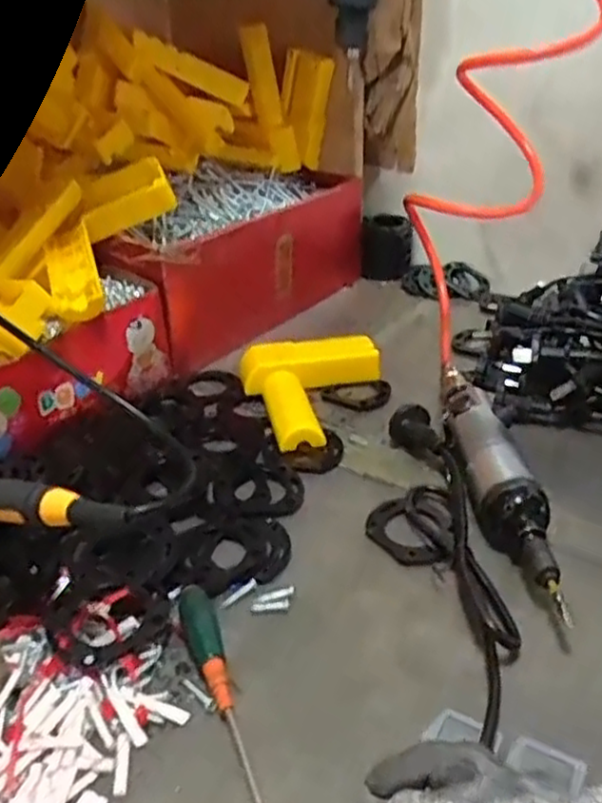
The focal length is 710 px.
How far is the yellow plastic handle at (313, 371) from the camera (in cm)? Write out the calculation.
Edges: (239, 375), (381, 375)
Real size across the line of sight ≈ 11.5 cm
Size in the image = 381 - 239 = 142 px
Depth = focal length · real size / size in the image = 710 · 11.5 / 142 = 57.5 cm
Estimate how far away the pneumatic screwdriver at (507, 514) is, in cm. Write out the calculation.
Edges: (445, 367), (572, 627)
Real size across the line of sight ≈ 19.6 cm
Size in the image = √((572 - 445)² + (627 - 367)²) = 289 px
Depth = focal length · real size / size in the image = 710 · 19.6 / 289 = 48.2 cm
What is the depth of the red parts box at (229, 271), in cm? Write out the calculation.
Edges: (104, 265), (358, 179)
Real size across the line of sight ≈ 26.9 cm
Size in the image = √((358 - 104)² + (265 - 179)²) = 268 px
Depth = focal length · real size / size in the image = 710 · 26.9 / 268 = 71.3 cm
